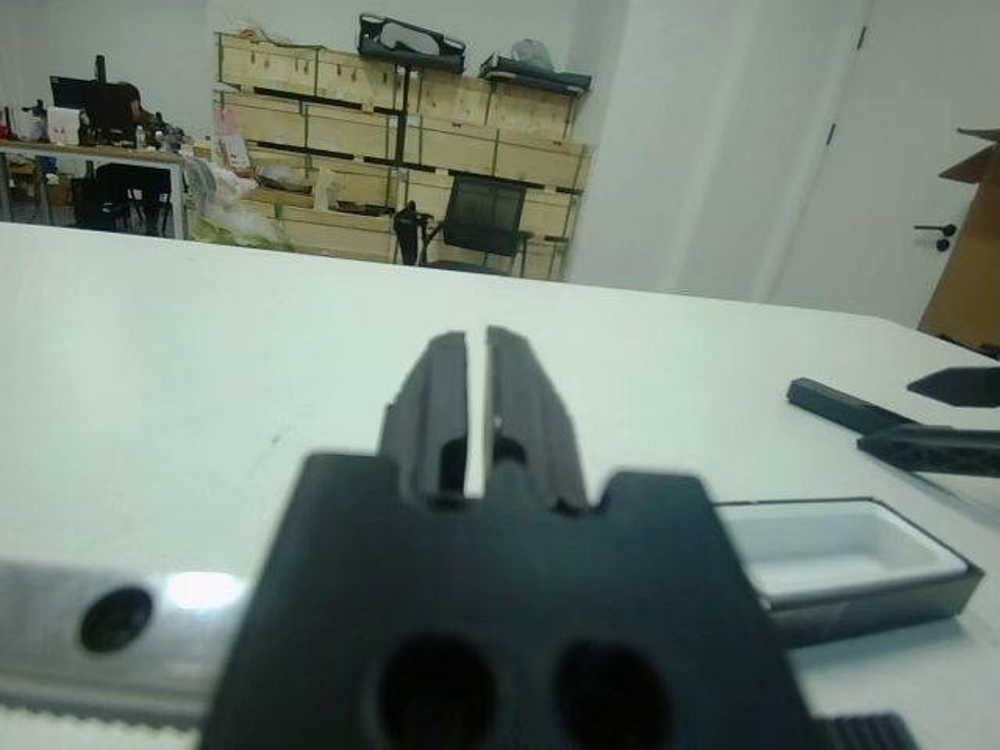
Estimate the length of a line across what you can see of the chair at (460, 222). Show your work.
Real size ≈ 62.0 cm
Endpoints: (394, 218), (517, 226)
Size in pixels = √((517 − 394)² + (226 − 218)²) = 123 px
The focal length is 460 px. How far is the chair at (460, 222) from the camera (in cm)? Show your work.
Distance = focal length × real size ÷ size in pixels = 460 × 62.0 ÷ 123 = 231.9 cm
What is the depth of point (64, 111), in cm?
250.6
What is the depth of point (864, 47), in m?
2.197
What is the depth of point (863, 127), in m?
2.214
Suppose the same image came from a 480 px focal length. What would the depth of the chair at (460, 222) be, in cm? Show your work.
Distance = focal length × real size ÷ size in pixels = 480 × 62.0 ÷ 123 = 242.0 cm
